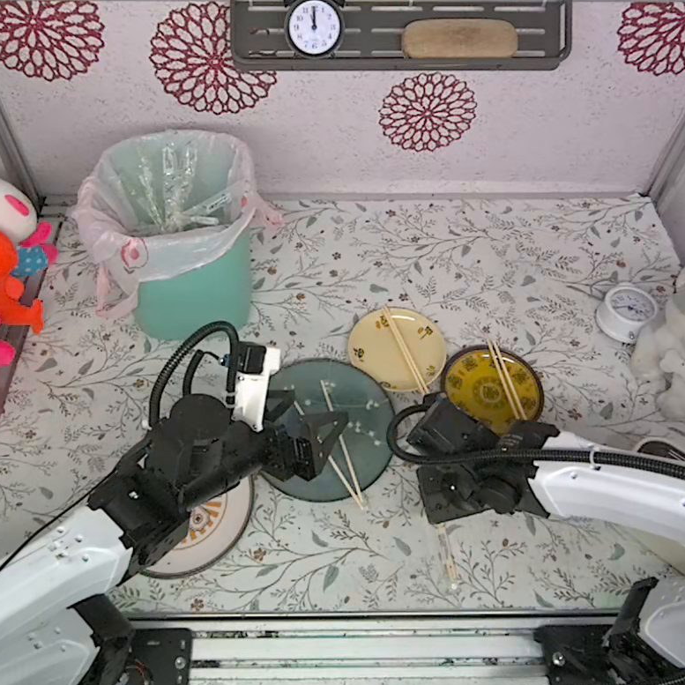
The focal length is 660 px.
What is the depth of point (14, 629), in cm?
49.7
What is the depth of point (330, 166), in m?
1.24
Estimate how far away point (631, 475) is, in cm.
53.3
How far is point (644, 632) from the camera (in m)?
0.64
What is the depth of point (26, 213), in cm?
97.7
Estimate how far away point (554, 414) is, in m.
0.96
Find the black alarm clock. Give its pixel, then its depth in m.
(315, 5), 0.911 m
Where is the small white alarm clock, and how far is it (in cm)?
(624, 312), 102.9 cm
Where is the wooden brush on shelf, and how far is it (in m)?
(421, 40), 0.925 m
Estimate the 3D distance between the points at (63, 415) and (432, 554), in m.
0.55
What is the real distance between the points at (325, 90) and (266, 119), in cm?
11.7
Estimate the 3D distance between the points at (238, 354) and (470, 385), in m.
0.44
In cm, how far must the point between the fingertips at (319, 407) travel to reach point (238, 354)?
14.8
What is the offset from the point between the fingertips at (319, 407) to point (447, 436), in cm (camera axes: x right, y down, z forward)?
13.2, 0.6, -10.6
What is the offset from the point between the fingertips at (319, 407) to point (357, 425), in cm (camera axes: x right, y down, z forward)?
5.5, 6.0, 15.5
